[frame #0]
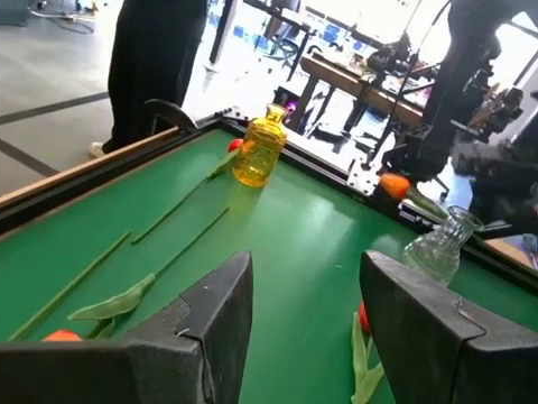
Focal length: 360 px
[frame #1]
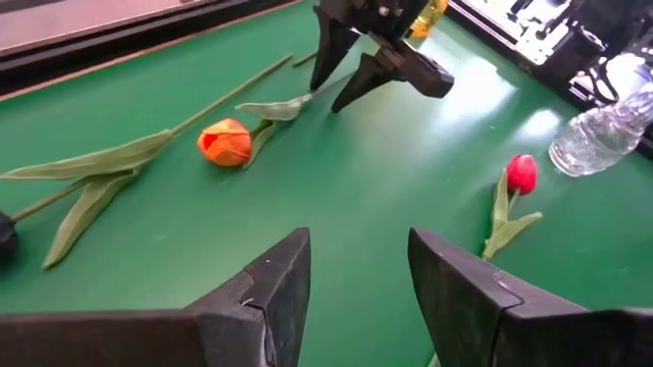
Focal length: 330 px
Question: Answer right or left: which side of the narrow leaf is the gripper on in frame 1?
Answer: right

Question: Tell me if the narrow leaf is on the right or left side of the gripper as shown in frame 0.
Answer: right

